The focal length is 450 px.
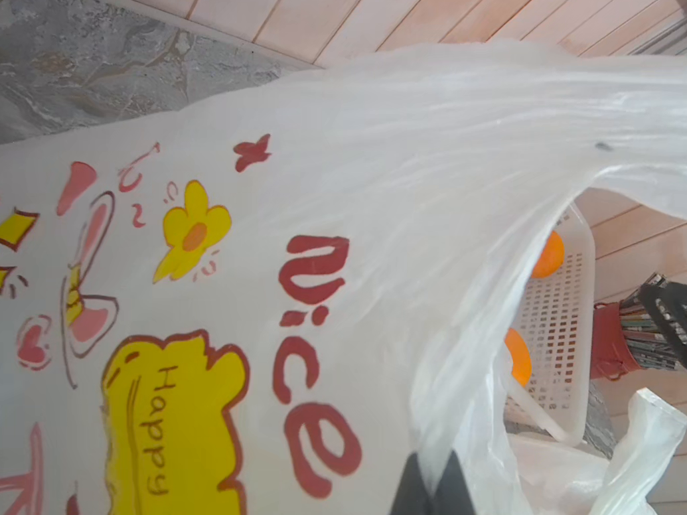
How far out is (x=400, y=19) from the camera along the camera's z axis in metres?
0.52

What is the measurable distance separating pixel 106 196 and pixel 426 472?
18.2 centimetres

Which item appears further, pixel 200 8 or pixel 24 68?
pixel 200 8

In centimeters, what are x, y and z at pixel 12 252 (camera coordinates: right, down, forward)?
(-14.4, -0.4, 23.9)

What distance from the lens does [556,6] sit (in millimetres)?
531

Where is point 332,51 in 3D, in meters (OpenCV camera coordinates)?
(-0.010, -0.238, 0.546)

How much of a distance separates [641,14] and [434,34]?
332 mm

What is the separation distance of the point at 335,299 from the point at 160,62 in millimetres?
363

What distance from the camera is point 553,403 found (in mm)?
451

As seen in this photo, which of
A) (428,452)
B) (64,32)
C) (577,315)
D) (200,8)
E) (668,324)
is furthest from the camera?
(577,315)

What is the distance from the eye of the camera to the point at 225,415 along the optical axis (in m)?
0.14

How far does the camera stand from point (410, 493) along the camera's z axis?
0.08 metres

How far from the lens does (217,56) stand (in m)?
0.45

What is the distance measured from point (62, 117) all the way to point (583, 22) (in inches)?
24.33

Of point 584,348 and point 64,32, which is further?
point 584,348

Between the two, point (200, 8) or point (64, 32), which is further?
point (200, 8)

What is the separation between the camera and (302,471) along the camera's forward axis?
12.0 cm

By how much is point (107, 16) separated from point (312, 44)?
208mm

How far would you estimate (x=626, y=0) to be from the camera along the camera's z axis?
1.758 feet

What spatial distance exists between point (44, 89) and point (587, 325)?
1.837 ft

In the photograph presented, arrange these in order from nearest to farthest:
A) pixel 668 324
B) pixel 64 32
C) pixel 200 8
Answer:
pixel 668 324, pixel 64 32, pixel 200 8

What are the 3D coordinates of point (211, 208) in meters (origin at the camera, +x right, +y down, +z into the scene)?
(-0.044, -0.017, 0.171)

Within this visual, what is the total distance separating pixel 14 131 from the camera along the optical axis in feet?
1.12
